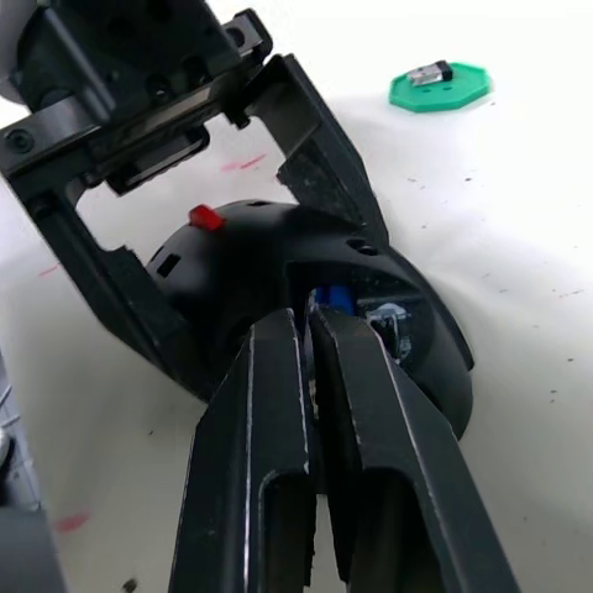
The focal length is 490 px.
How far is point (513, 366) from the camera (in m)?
0.118
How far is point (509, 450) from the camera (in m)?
0.104
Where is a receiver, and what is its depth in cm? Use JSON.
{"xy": [429, 73], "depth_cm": 22.6}
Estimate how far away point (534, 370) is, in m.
0.116
